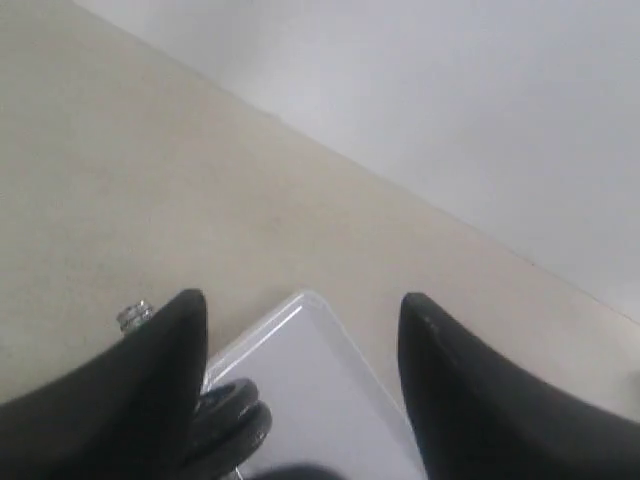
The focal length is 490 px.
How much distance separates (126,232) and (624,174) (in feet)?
2.056

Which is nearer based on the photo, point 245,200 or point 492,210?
point 245,200

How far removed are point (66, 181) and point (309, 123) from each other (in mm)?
319

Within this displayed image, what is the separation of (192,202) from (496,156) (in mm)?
411

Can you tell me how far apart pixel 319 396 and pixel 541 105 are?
42.9cm

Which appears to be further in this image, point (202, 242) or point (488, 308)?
point (488, 308)

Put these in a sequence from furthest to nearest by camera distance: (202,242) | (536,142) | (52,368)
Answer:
(536,142), (202,242), (52,368)

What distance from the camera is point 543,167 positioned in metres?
0.671

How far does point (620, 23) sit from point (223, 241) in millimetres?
471

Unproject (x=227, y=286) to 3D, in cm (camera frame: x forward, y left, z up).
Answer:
(45.6, 8.4, -6.4)

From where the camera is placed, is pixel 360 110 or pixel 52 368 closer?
pixel 52 368

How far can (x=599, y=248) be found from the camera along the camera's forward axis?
0.782 meters

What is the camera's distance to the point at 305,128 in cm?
65.1

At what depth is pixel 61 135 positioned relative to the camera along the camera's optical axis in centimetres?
43.1

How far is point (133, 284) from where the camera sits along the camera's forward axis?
1.296ft

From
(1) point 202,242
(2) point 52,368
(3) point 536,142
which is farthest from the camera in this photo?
(3) point 536,142

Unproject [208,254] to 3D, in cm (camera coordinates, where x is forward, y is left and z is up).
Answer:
(46.2, 10.3, -3.4)

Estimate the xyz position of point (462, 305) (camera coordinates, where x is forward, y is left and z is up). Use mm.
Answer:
(716, -209, -127)

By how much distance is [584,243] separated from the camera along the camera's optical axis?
0.777 metres

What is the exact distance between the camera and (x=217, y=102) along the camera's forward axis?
1.991ft

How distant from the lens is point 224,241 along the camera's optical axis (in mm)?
485

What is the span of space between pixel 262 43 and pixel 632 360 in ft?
3.162

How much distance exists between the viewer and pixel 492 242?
2.820 ft
